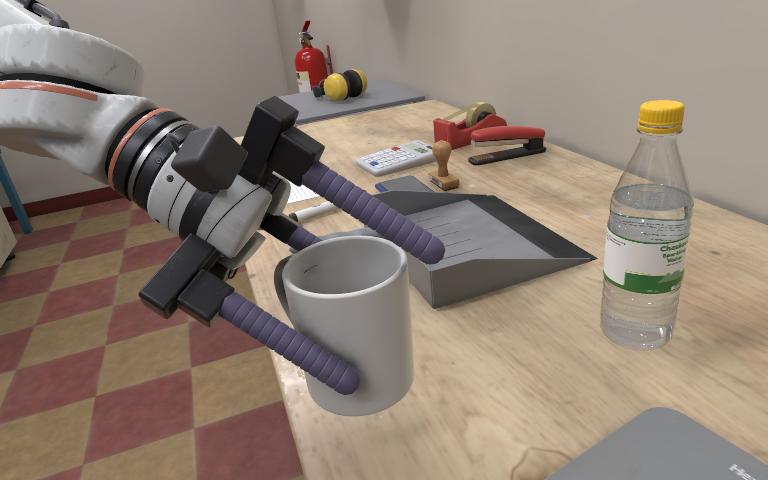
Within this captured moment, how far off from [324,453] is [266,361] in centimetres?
160.3

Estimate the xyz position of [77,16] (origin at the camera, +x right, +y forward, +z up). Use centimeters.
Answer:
(-188.4, 330.5, 137.4)

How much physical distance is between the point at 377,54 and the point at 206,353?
127.4 centimetres

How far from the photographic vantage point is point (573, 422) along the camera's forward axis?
422 millimetres

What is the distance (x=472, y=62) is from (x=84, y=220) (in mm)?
3079

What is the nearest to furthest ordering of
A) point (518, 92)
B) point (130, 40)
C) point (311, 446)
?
point (311, 446), point (518, 92), point (130, 40)

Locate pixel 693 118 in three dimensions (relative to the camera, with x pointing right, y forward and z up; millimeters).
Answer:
(429, 746, 169)

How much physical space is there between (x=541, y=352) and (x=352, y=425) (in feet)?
0.617

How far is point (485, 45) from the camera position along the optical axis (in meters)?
1.211

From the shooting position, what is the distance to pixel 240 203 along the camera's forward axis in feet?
1.029

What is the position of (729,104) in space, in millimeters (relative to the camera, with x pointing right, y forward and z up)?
(443, 690, 174)

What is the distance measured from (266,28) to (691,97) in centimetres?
344.0

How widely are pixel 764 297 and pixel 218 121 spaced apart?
3745 millimetres

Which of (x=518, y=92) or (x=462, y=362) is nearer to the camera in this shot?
(x=462, y=362)

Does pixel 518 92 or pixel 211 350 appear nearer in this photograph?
pixel 518 92

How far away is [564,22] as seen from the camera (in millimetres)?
946

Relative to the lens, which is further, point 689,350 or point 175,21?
point 175,21

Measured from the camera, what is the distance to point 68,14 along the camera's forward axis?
3285 mm

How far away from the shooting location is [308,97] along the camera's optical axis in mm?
1740

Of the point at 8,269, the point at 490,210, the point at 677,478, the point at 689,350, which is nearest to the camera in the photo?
the point at 677,478

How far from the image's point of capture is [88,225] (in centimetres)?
338.4

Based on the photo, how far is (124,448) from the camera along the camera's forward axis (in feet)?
5.406

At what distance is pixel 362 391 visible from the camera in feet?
1.107
